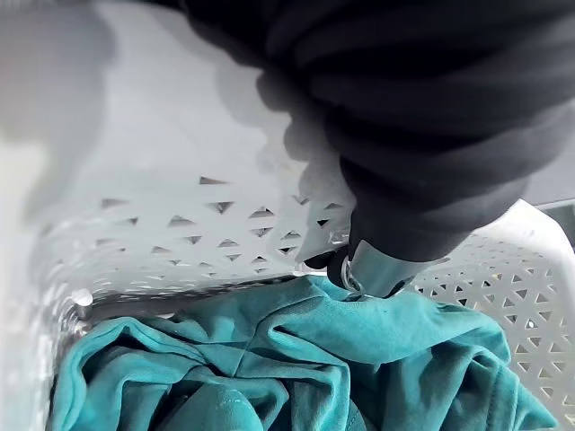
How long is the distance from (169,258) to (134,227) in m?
0.020

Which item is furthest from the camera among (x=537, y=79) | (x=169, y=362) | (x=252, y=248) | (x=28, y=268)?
(x=169, y=362)

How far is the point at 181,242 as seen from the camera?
0.081 metres

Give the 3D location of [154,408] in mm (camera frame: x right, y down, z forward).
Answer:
(-58, 76, 112)

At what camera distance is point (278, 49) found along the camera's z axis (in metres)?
0.050

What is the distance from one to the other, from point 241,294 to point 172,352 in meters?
0.039

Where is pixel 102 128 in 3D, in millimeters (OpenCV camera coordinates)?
(-34, -17, 48)

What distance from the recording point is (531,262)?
0.523ft

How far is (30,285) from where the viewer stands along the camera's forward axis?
2.46 inches

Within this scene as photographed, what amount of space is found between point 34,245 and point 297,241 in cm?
6.8

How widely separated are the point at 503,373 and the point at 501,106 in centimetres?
14.1

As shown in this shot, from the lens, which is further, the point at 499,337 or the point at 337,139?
the point at 499,337

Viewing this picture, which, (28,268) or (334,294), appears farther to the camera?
(334,294)

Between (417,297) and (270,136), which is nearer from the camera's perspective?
(270,136)

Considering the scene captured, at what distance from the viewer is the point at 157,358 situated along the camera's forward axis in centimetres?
12.0

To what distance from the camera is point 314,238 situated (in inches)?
3.66

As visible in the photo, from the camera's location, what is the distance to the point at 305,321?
120mm

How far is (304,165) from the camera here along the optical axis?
6.2 cm

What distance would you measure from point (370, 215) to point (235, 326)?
9.2 centimetres

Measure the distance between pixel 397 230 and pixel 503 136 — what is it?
0.030 m

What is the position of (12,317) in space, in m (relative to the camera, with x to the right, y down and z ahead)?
(-0.060, 0.020, 0.057)

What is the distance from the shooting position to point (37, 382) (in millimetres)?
74

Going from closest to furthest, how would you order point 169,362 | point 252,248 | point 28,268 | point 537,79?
point 537,79
point 28,268
point 252,248
point 169,362
